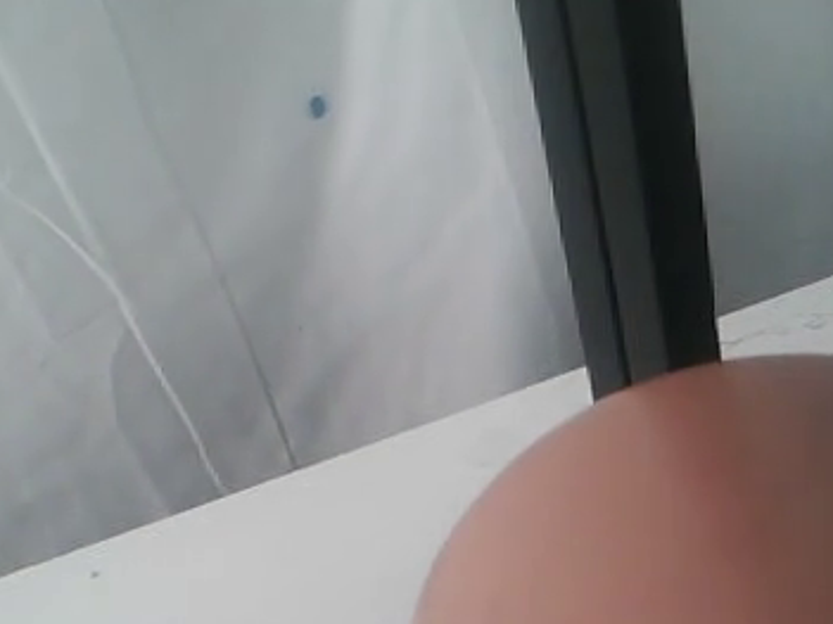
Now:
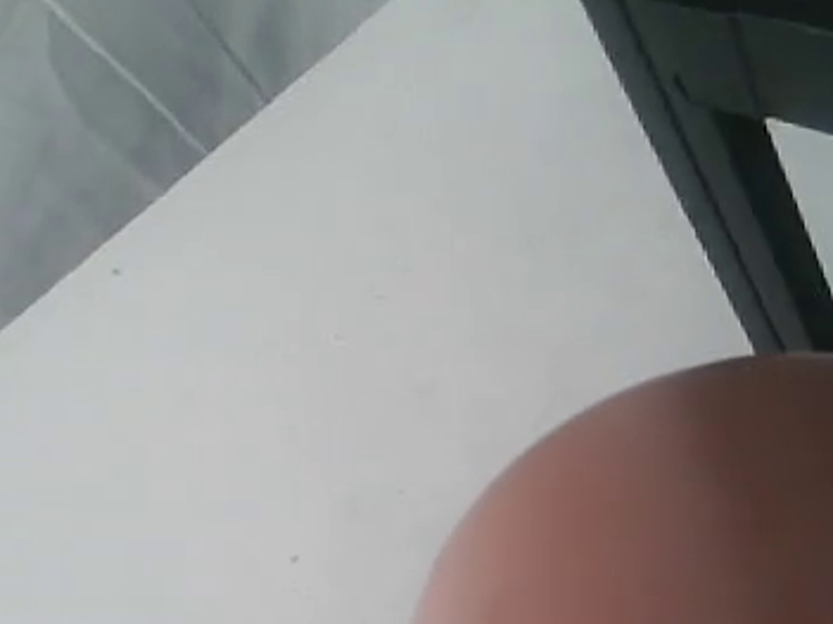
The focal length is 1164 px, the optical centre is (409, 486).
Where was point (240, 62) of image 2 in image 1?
[280, 422]
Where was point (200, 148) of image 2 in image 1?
[218, 482]
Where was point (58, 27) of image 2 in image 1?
[129, 341]
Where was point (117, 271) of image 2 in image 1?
[95, 572]
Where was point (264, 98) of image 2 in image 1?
[288, 456]
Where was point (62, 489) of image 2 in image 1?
out of view
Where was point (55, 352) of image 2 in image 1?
out of view
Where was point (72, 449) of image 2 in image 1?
out of view
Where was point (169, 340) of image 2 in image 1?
out of view
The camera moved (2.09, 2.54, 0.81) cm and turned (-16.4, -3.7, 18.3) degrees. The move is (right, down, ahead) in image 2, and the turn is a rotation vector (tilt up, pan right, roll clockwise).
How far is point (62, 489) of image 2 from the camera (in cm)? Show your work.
Same point in image 1: out of view, so can't triangulate
Depth by eye: about 51.6 cm
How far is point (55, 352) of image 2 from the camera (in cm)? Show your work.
Same point in image 1: out of view, so can't triangulate
Depth by eye: about 57.9 cm
